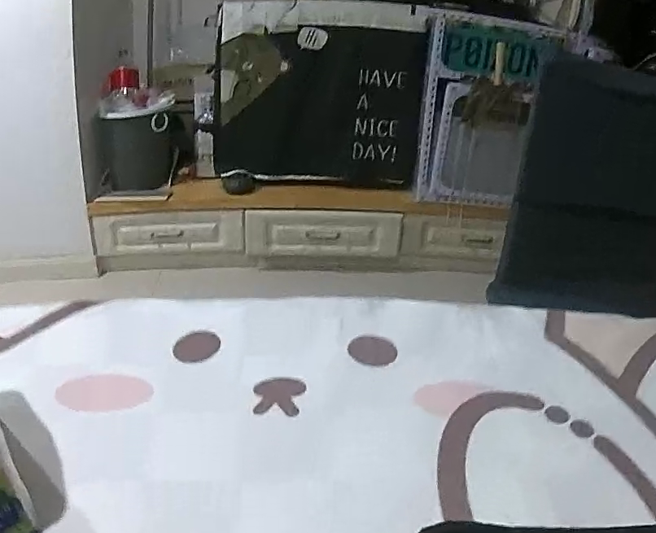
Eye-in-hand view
camera to point <55, 227> distance pls
Report lengths in meters. -> 1.88
What's the camera's distance to point <89, 190>? Report lengths in meters. -> 1.86
Tell me the distance from the viewpoint to point <492, 118>. Report lengths in meters. -> 1.73
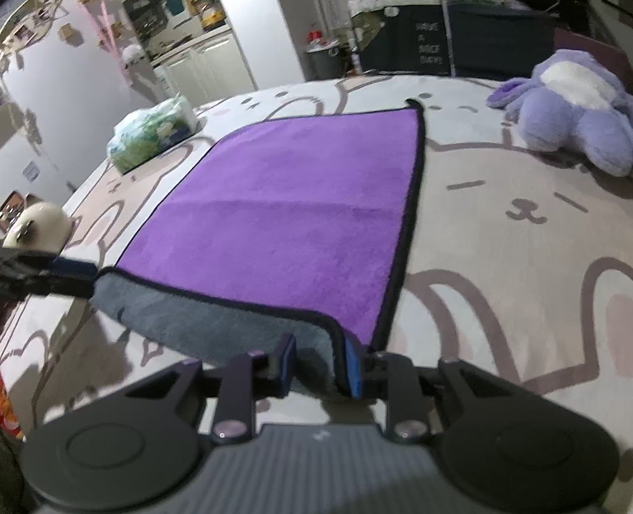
camera to point <274, 41> distance pls
Report lengths in meters. -> 1.74
What's the camera's distance to point <148, 208>? Report lengths in meters. -> 0.36
Tell me the distance from the viewpoint to point <339, 22>. Report lengths in meters. -> 1.86
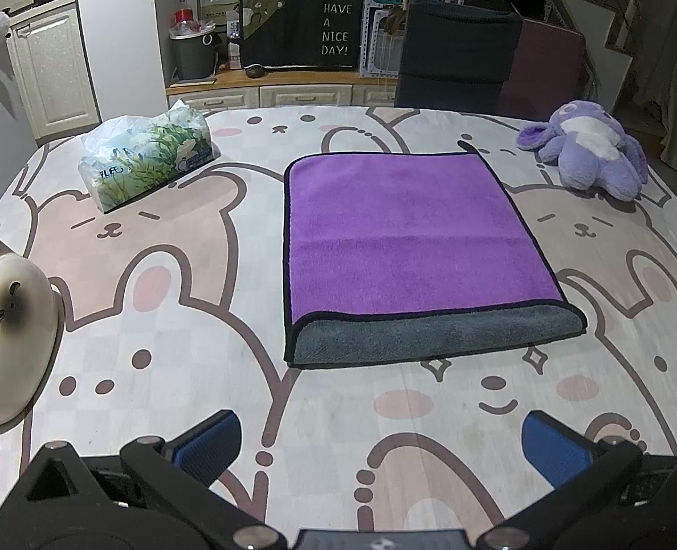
camera to point <155, 396> distance pls
Report lengths in meters. -> 0.34
What's the camera's distance to point <272, 537>? Report lengths in meters. -> 0.06
Tell me the distance from the viewpoint to point <387, 514>. Report lengths in meters. -> 0.28
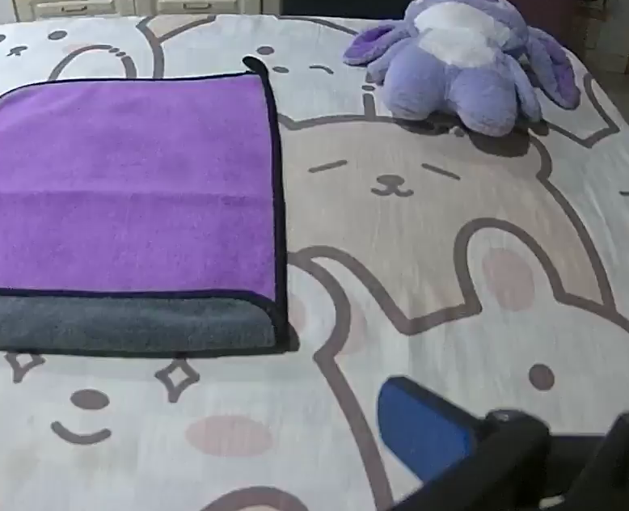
camera to point <369, 173> distance pls
Report lengths in meters. -> 0.51
What's the camera's distance to point <22, 287>? Report lengths in meters. -> 0.39
Tell me the distance from the viewpoint to point <140, 120>. Report lengths in meters. -> 0.53
